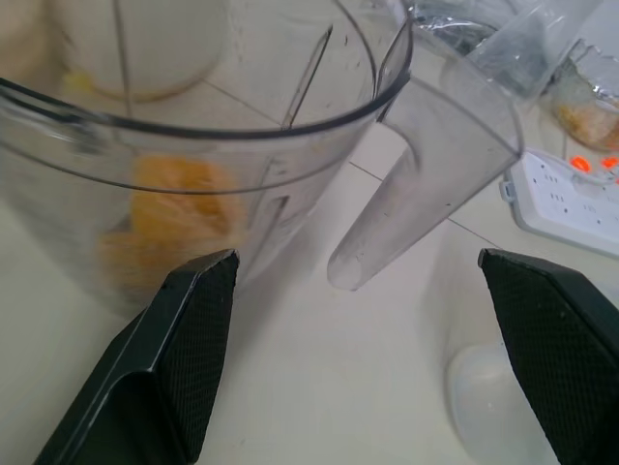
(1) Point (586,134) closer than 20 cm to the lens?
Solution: Nope.
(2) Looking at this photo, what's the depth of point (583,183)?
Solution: 43.3 cm.
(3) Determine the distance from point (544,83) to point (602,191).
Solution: 15.6 cm.
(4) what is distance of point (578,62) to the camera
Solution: 52.1 cm.
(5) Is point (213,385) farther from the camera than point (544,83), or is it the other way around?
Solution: Point (544,83).
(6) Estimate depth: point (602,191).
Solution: 44.2 cm.
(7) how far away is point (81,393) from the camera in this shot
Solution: 5.4 cm.
